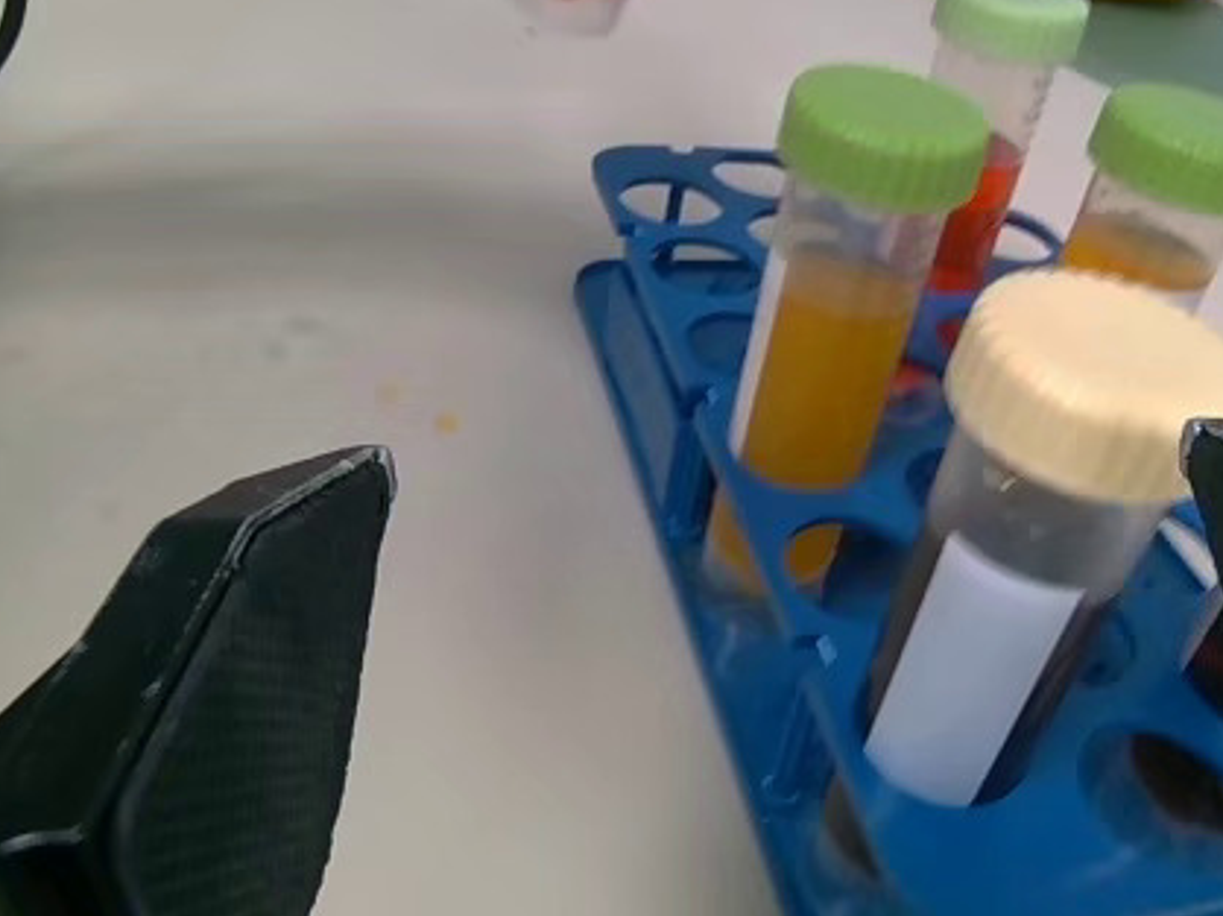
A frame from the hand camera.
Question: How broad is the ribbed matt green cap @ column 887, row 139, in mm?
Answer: 32 mm wide.

